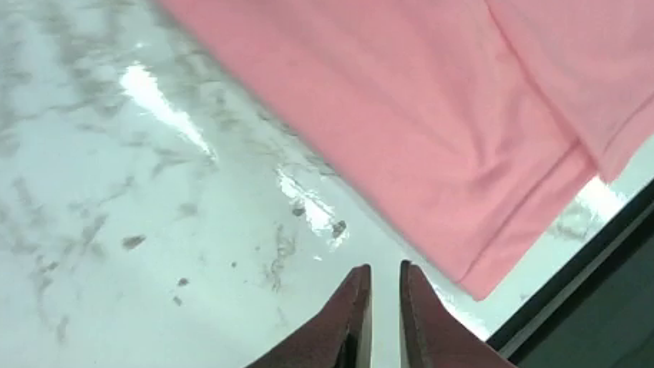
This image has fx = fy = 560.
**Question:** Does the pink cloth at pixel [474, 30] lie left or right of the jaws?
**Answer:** right

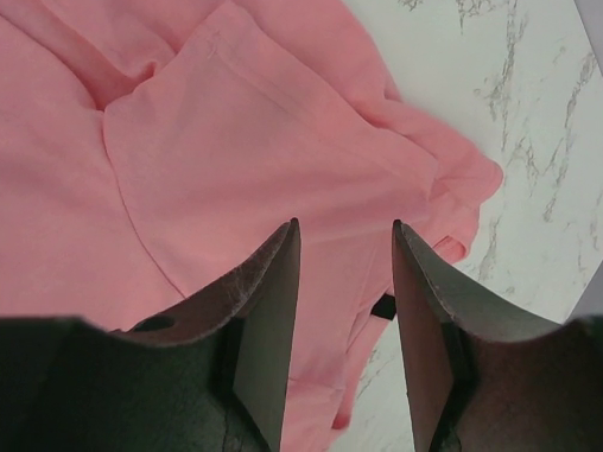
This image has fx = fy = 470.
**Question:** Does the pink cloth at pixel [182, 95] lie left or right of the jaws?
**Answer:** left

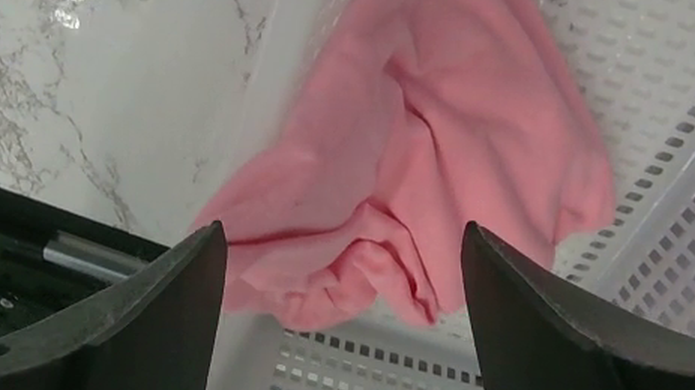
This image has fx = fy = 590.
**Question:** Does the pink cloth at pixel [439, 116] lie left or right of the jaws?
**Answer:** right

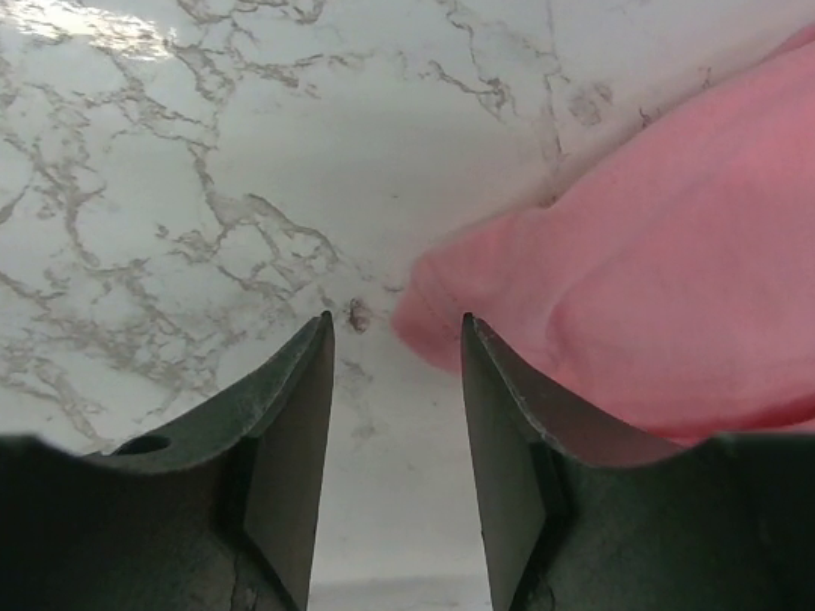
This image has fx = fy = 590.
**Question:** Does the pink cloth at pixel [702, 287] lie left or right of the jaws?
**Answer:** right

